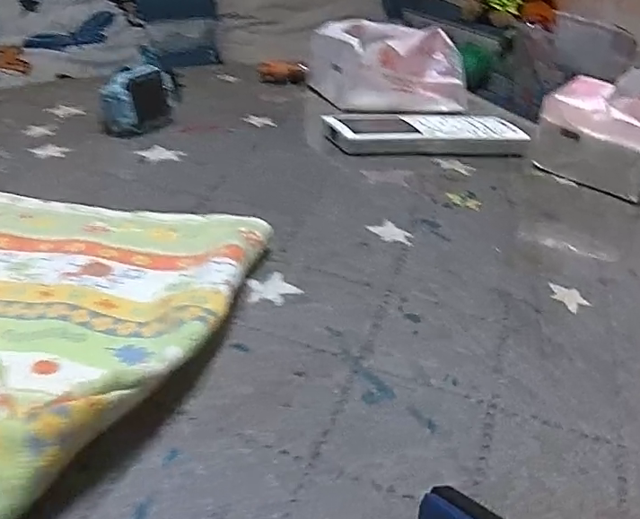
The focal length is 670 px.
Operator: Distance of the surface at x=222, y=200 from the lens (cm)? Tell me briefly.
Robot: It's 35.5 cm away.
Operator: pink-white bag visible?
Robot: Yep.
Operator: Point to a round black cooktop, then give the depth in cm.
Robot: I don't see a round black cooktop.
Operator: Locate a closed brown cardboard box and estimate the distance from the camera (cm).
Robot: This photo doesn't show any closed brown cardboard box.
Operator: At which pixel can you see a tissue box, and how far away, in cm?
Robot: x=603, y=135, 43.6 cm
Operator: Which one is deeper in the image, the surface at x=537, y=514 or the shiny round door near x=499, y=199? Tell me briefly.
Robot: I don't see any shiny round door in this image.
